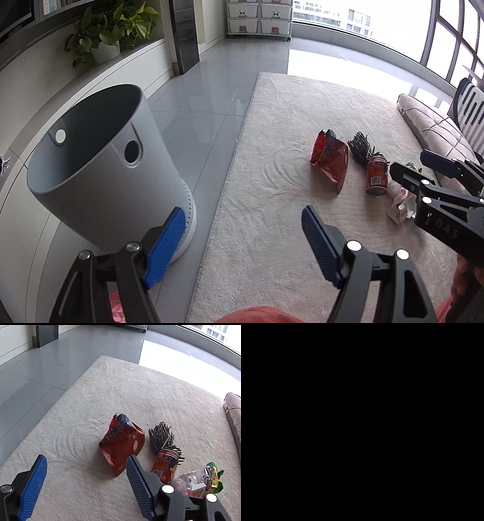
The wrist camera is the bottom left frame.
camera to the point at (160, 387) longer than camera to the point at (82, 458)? Yes
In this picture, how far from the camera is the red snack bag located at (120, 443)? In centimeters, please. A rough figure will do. 42 centimetres
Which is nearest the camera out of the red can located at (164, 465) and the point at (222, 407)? The red can located at (164, 465)
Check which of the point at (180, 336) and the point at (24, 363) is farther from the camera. The point at (180, 336)
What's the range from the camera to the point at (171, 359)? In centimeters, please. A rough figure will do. 116 centimetres
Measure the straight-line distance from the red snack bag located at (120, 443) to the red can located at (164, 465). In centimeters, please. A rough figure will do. 13 centimetres
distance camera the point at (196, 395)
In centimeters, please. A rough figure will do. 79 centimetres
